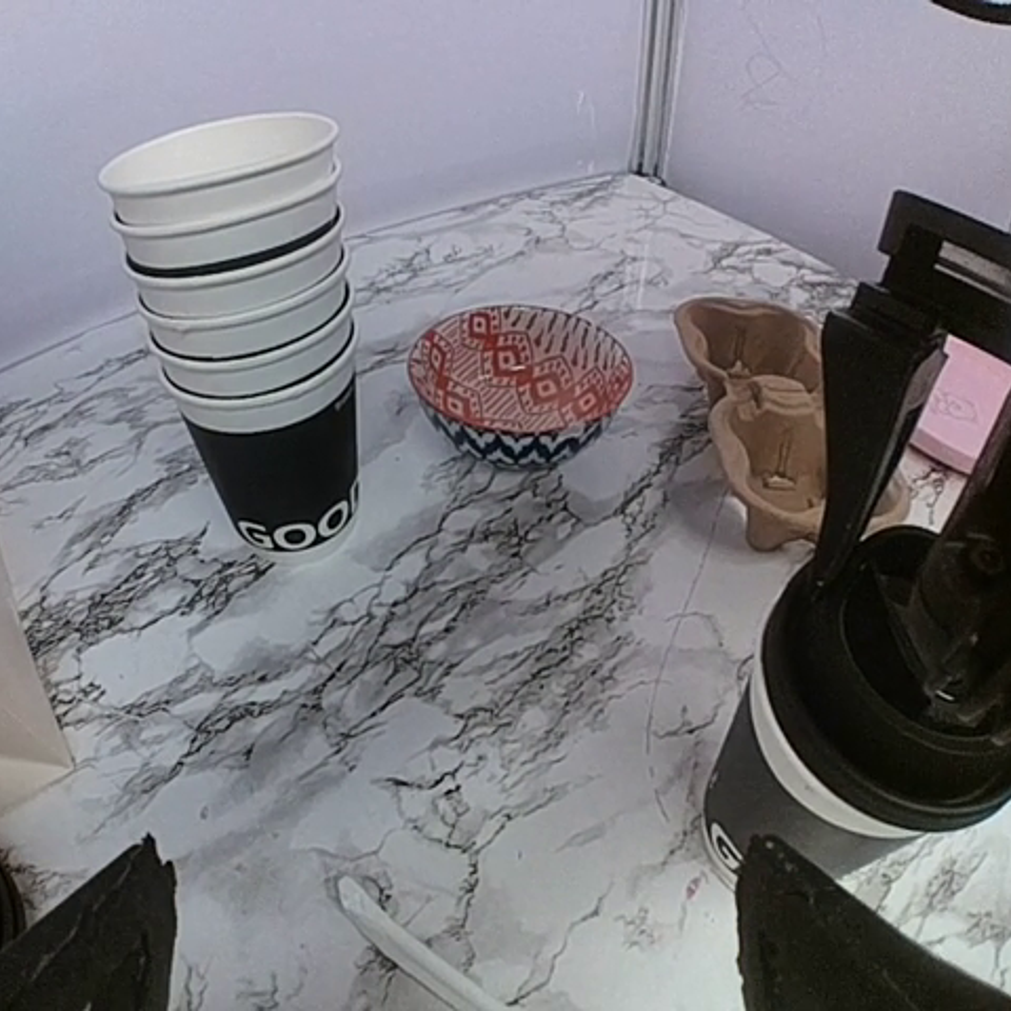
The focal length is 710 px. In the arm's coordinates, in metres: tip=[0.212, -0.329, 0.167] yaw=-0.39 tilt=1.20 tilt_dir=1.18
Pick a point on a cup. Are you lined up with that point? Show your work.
Cup: pixel (793, 784)
Spot straight below the gripper: (455, 996)
Error right in the picture ~ 0.087 m
Error up in the picture ~ 0.036 m
Picture right, in the arm's axes = (cos(yaw), sin(yaw)) = (cos(-0.39), sin(-0.39)) = (0.925, -0.380)
Picture up, in the arm's axes = (-sin(yaw), cos(yaw)) = (0.380, 0.925)
Move = error right * picture right + error up * picture up = 0.087 * (0.925, -0.380) + 0.036 * (0.380, 0.925) = (0.094, 0.000) m
Target = tip + move = (0.212, -0.329) + (0.094, 0.000) = (0.306, -0.329) m
Distance to move = sqrt(0.094**2 + 0.000**2) = 0.094 m
Lined up (within 0.02 m)? 0.094 >= 0.02, so no
